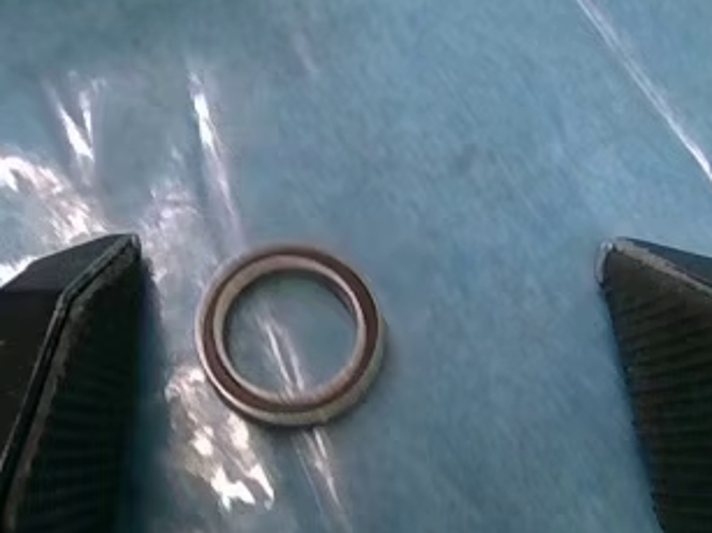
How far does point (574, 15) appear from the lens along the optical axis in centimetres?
12.2

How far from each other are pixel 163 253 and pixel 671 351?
2.16 inches

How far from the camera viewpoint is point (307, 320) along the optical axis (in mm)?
105

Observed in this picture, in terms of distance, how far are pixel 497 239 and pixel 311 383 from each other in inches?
1.07

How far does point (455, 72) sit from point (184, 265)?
0.042m

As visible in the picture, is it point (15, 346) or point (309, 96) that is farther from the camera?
point (309, 96)

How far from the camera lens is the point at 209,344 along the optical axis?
101mm

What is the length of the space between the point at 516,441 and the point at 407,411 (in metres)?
0.012

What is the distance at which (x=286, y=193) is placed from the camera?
0.108 metres

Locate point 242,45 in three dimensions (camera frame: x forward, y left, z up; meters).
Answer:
(0.114, 0.014, 0.028)

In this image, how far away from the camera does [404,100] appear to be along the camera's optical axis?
0.371 ft

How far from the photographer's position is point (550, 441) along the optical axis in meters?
0.102

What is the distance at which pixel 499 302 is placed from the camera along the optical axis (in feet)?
0.348

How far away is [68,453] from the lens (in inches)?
2.93

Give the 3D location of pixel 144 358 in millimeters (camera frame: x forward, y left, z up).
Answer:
(102, 23, -10)

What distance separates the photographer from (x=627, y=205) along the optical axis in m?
0.111

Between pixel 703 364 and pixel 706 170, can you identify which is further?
pixel 706 170

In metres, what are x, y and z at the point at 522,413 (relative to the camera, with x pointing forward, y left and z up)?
(0.102, -0.018, -0.016)

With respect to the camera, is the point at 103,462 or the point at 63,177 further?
the point at 63,177

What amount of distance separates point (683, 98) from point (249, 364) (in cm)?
6.4

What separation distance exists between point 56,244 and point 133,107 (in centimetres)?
1.9
